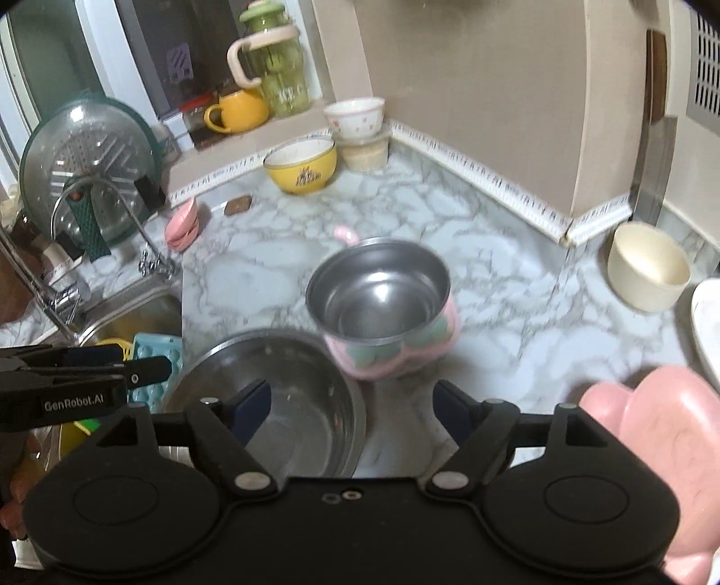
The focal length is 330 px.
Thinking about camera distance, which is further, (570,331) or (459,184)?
(459,184)

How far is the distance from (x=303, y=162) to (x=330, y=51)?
0.257 m

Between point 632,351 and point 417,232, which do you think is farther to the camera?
point 417,232

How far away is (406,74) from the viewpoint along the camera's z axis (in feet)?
1.472

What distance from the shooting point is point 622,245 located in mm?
302

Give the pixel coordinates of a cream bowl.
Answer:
[648,272]

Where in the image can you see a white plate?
(707,324)

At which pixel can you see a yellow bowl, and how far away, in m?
(300,167), 0.509 m

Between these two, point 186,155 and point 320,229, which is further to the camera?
point 186,155

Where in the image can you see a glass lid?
(86,167)

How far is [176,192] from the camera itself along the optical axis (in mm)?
578

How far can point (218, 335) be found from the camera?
393 millimetres

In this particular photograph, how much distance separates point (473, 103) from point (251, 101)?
41.0cm

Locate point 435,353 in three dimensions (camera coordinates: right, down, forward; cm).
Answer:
(6.3, 3.6, 24.9)

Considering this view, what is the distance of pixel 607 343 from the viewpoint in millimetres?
276

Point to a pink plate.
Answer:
(653, 432)

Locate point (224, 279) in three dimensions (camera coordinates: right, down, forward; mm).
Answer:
(-186, -40, 466)

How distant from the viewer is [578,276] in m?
0.340

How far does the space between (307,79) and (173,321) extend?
568mm

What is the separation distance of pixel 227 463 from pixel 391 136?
24.66 inches

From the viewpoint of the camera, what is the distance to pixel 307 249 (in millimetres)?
469

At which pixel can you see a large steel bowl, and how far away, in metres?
(288, 396), 0.306 metres

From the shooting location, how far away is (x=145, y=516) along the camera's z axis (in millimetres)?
40
